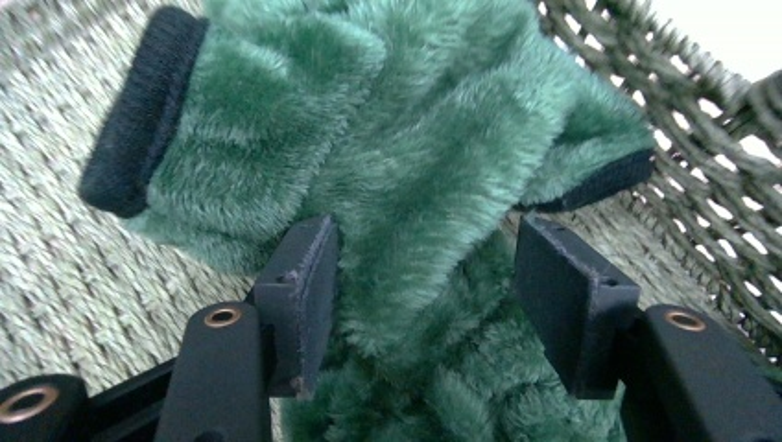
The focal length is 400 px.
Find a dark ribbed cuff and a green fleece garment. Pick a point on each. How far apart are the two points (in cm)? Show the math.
Dark ribbed cuff: pixel (139, 126), depth ≈ 11.6 cm
Green fleece garment: pixel (401, 115), depth ≈ 12.1 cm
Difference in the image plane ≈ 7.6 cm
Depth difference = 12.1 − 11.6 = 0.5 cm
Distance = √(difference in the image plane² + depth difference²) = √(7.6² + 0.5²) = 7.6 cm
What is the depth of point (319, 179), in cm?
12.0
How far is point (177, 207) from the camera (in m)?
0.12
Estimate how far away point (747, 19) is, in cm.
17.6
